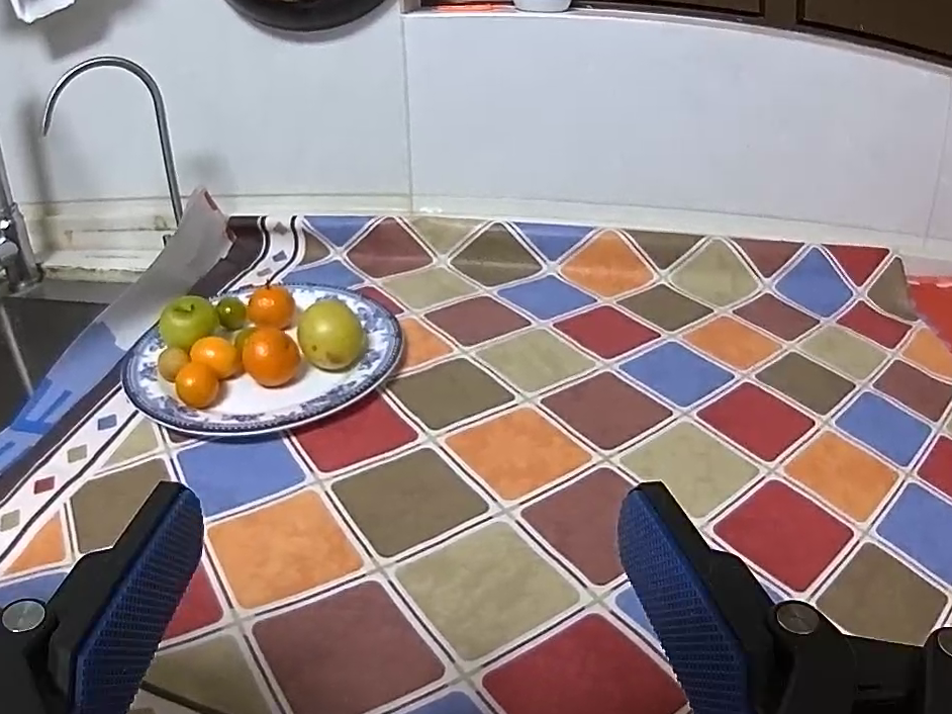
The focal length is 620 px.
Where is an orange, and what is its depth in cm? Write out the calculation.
Position in the image: (269, 350)
Endpoints: (249, 336), (292, 379)
Size in the image = sqrt((292 - 249)^2 + (379 - 336)^2) = 61 px
True size: about 4.3 cm
Depth = focal length * true size / size in the image = 620 * 4.3 / 61 = 43.7 cm
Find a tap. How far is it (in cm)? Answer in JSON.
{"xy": [10, 254], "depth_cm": 65.6}
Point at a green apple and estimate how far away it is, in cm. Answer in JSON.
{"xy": [190, 318], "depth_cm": 46.4}
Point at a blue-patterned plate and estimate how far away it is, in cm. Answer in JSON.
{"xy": [247, 410], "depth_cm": 41.7}
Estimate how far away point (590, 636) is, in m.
0.253
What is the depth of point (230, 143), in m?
0.655
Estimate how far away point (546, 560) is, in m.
0.297
